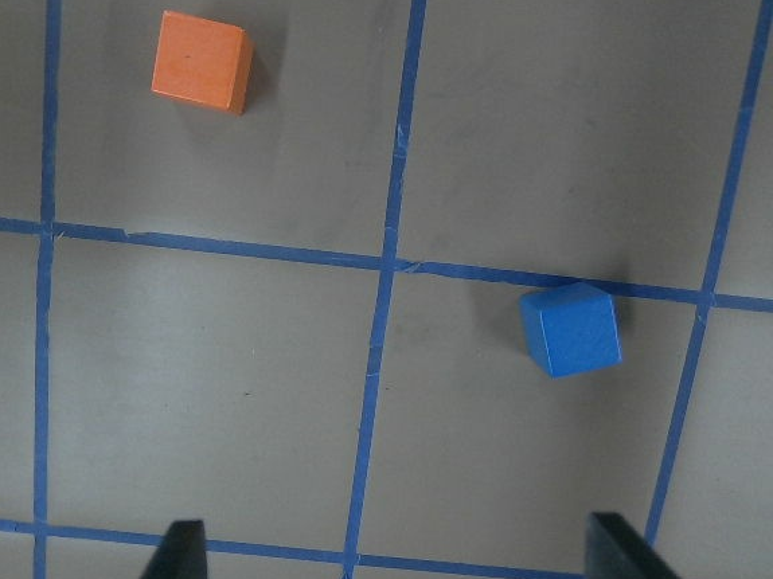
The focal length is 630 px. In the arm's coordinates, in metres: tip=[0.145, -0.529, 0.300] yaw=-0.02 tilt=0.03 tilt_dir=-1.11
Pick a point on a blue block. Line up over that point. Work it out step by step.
Blue block: at (569, 331)
Spot straight below the gripper: (357, 327)
Error right in the image ≈ 0.139 m
Error up in the image ≈ 0.003 m
Image right, in the arm's axes = (cos(yaw), sin(yaw)) = (cos(-0.02), sin(-0.02)) = (1.000, -0.020)
Image up, in the arm's axes = (-sin(yaw), cos(yaw)) = (0.020, 1.000)
Move = error right × image right + error up × image up = 0.139 × (1.000, -0.020) + 0.003 × (0.020, 1.000) = (0.139, 0.000) m
Target = tip + move = (0.145, -0.529) + (0.139, 0.000) = (0.284, -0.529) m
Length of the move = √(0.139² + 0.000²) = 0.139 m
Lined up to begin with (within 0.02 m)? 0.139 ≥ 0.02, so no
